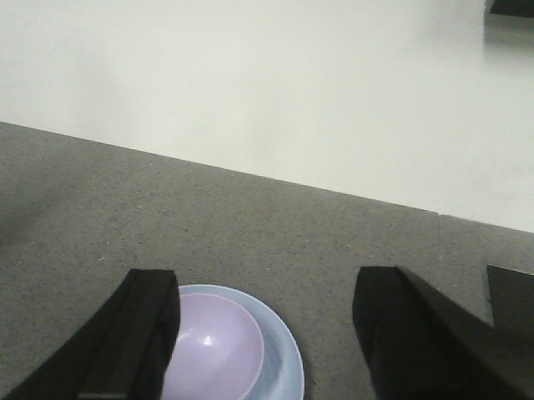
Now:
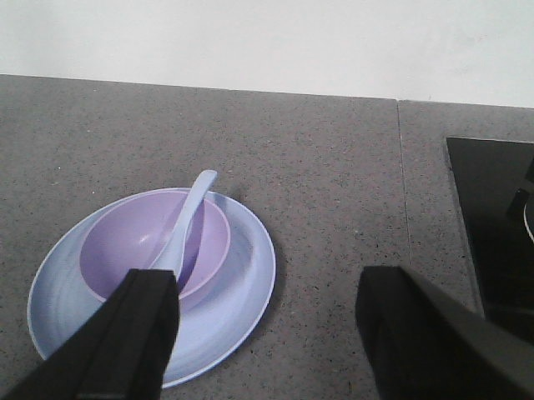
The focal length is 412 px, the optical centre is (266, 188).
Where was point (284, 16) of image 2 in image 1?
[337, 124]
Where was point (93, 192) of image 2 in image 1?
hidden
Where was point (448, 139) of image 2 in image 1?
[489, 267]
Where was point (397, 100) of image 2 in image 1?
[439, 214]
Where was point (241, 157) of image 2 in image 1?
[279, 255]
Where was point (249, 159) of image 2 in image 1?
[287, 259]
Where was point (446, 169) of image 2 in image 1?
[485, 301]
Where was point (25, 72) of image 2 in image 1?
[90, 137]
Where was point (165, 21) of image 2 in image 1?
[225, 113]
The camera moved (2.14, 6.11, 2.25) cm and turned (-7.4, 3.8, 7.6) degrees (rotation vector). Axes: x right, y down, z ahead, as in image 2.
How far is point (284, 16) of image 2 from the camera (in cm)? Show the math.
Match in image 1: (337, 124)
Lens distortion: small
Corrected for the turn = (337, 124) rotated by (7.4, -3.8, -7.6) degrees = (298, 62)
Disparity in y = 62 − 16 = 46 px
Pixels from centre = 62 − 188 = -126 px
Depth = (focal length × move down − pixels from centre × move ahead) ÷ disparity = (412 × 6.11 − (-126) × 2.25) ÷ 46 = (2517.32 − (-283.5)) ÷ 46 = 2800.82 ÷ 46 = 60.9 cm
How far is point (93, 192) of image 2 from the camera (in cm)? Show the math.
Match in image 1: hidden, so can't triangulate
Depth by eye ≈ 52.1 cm
